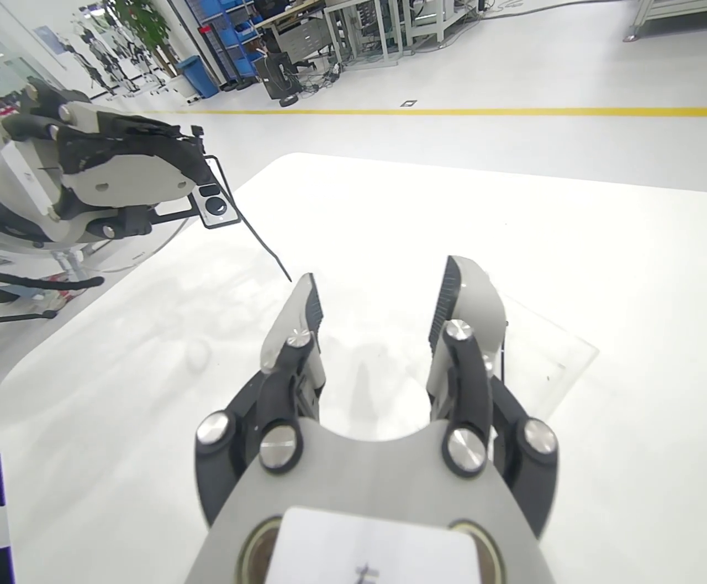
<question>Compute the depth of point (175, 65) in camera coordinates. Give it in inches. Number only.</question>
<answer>147.8</answer>
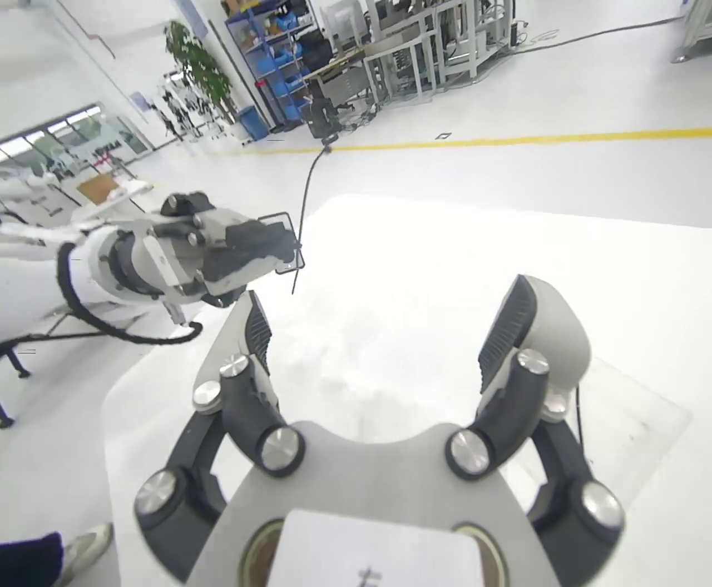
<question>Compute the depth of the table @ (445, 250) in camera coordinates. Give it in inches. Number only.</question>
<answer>15.1</answer>
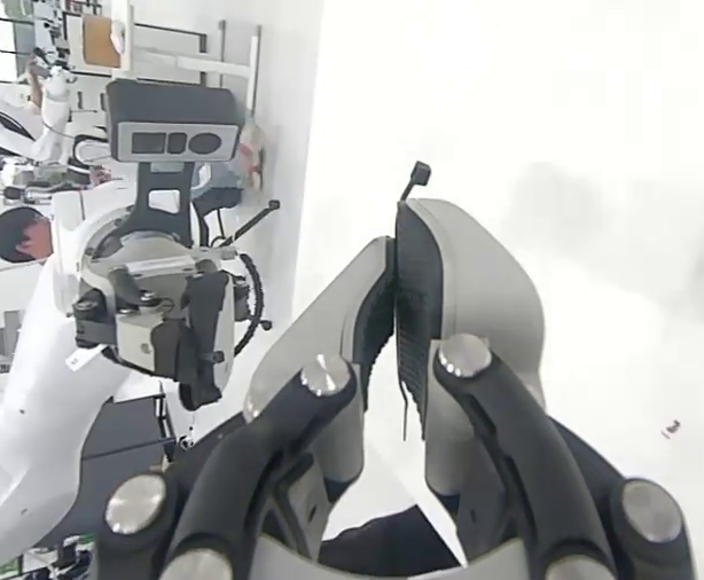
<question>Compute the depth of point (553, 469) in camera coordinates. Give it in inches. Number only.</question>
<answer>2.8</answer>
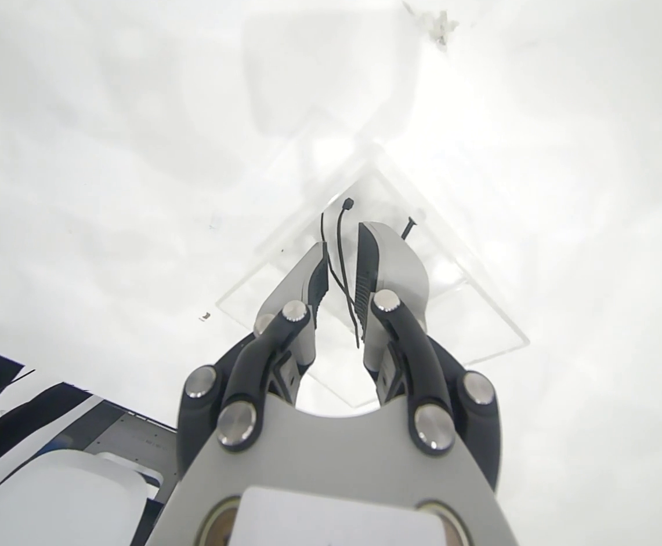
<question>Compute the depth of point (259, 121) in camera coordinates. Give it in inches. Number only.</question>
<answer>4.3</answer>
